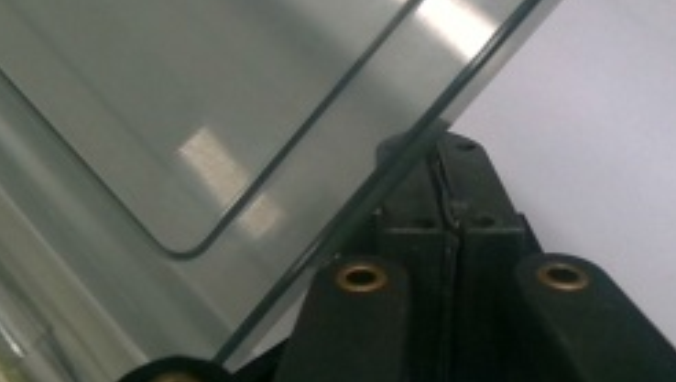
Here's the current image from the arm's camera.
What's the camera's distance to point 572,67?
=> 14.7 centimetres.
How much is the distance from point 517,100 to point 660,317?
=> 5.7 centimetres.
What's the camera's distance to point 575,149?
=> 13.7 centimetres.
please estimate depth for point 575,188
=> 13.3 centimetres.
Point 633,152 and point 575,188: distance?
=> 1.9 centimetres.
Give the depth of point 517,100 relative to the camera.
=> 14.1 centimetres.
